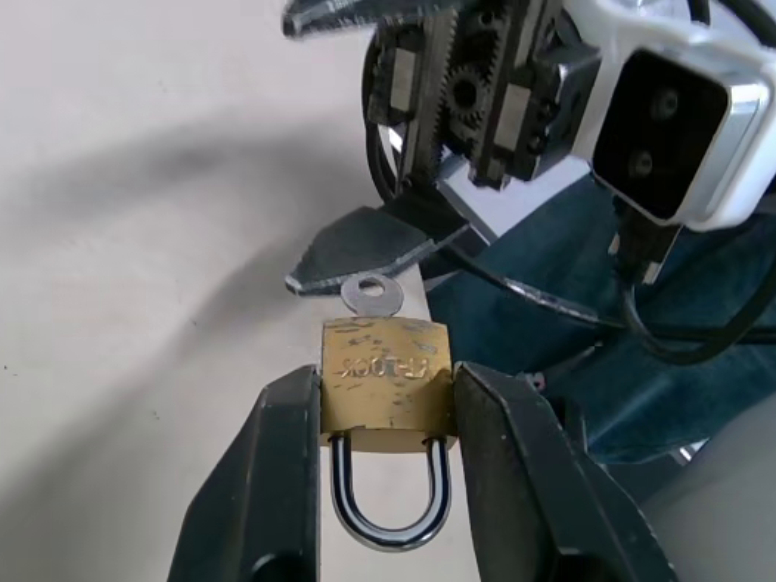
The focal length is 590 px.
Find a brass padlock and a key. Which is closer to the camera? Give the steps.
Brass padlock: pixel (385, 389), depth ≈ 10.0 cm
Key: pixel (372, 293), depth ≈ 12.3 cm
Depths: 10.0 < 12.3
Closer: brass padlock
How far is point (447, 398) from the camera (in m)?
0.102
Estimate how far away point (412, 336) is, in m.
0.106
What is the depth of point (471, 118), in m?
0.170
